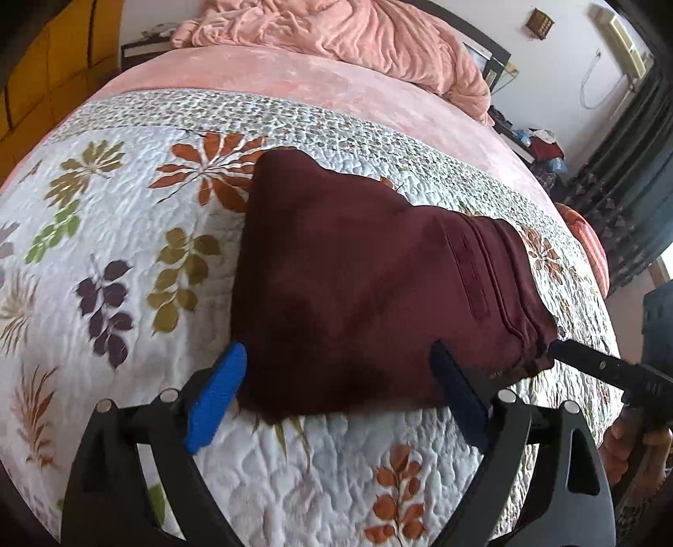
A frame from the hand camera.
1. From the camera, how far is the surface at (504, 203) (cm)? Round it.
48 centimetres
2. How far apart, point to point, are the surface at (419, 181) and the surface at (361, 447) (cm)? Round it.
36 centimetres
3. Can you tell me whether the surface at (361, 447) or the surface at (279, 327) is closer to the camera?
the surface at (279, 327)
4. Could you figure out which of the surface at (526, 222) and the surface at (419, 181) is farther away?
the surface at (526, 222)
5. At what distance from the camera does the surface at (401, 181) appear (cm)? Round it.
35 centimetres
6. quick q: the surface at (448, 313) under 8.7 centimetres from the cam?
no
7. How far does the surface at (401, 181) sit from the surface at (279, 327) (cm)? Round it.
30 centimetres
8. Estimate the distance that separates the surface at (448, 313) and the surface at (526, 222). Measure in cm. Round it.
50 centimetres
